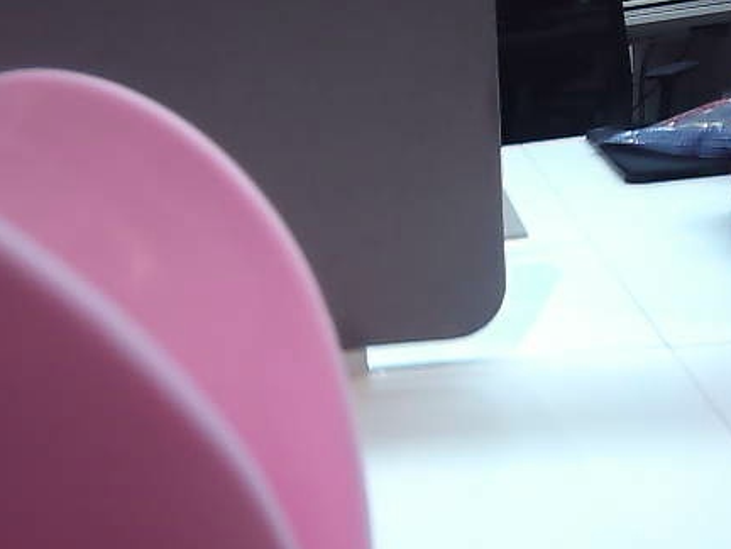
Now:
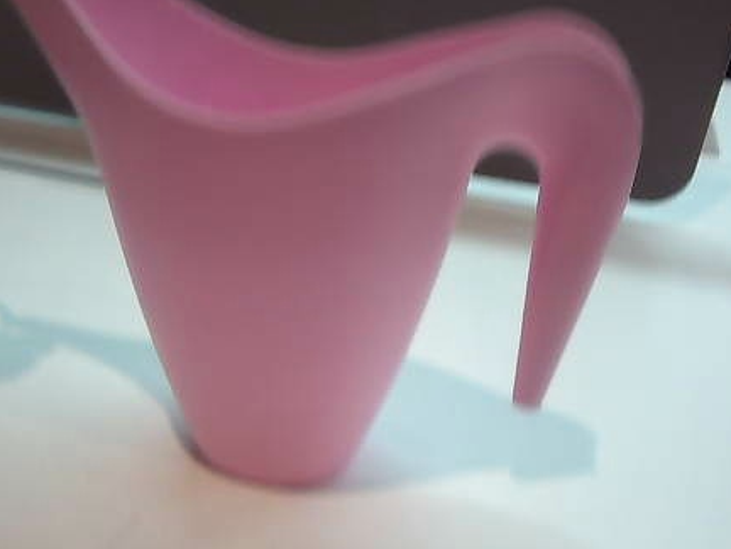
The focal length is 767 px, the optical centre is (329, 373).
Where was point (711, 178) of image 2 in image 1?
[529, 274]
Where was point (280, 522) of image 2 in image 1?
out of view
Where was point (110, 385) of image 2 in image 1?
out of view
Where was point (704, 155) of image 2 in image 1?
[510, 244]
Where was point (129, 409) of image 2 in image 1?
out of view
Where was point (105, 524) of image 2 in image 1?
out of view
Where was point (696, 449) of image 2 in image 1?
out of view
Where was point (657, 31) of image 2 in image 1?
[395, 125]
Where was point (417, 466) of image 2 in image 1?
out of view
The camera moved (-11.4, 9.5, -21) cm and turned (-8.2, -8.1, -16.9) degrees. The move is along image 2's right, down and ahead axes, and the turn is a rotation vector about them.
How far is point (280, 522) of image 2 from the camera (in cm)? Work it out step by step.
Match in image 1: out of view, so can't triangulate
Estimated depth ≈ 35.2 cm
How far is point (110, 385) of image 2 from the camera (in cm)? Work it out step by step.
Match in image 1: out of view, so can't triangulate
Estimated depth ≈ 43.7 cm
